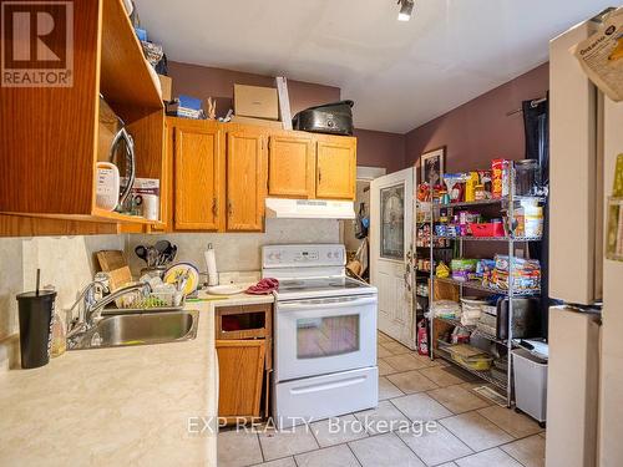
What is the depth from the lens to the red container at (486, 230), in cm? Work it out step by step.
Edge pixels: (468, 230), (504, 229)
Physical size across the line of sight ≈ 28.4 cm
Size in pixels = √((504 − 468)² + (230 − 229)²) = 36 px
Focal length ≈ 310 px
Depth = focal length × physical size / size in pixels = 310 × 28.4 / 36 = 244.6 cm
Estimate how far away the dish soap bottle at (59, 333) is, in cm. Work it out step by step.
Edge pixels: (58, 310), (58, 356)
Physical size across the line of sight ≈ 16.5 cm
Size in pixels = 356 − 310 = 46 px
Depth = focal length × physical size / size in pixels = 310 × 16.5 / 46 = 111.2 cm
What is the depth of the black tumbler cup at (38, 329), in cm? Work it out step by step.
Edge pixels: (34, 291), (38, 367)
Physical size across the line of sight ≈ 24.4 cm
Size in pixels = √((38 − 34)² + (367 − 291)²) = 76 px
Depth = focal length × physical size / size in pixels = 310 × 24.4 / 76 = 99.5 cm
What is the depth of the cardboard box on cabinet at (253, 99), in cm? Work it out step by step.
Edge pixels: (233, 102), (278, 102)
Physical size across the line of sight ≈ 36.5 cm
Size in pixels = 278 − 233 = 45 px
Depth = focal length × physical size / size in pixels = 310 × 36.5 / 45 = 251.4 cm
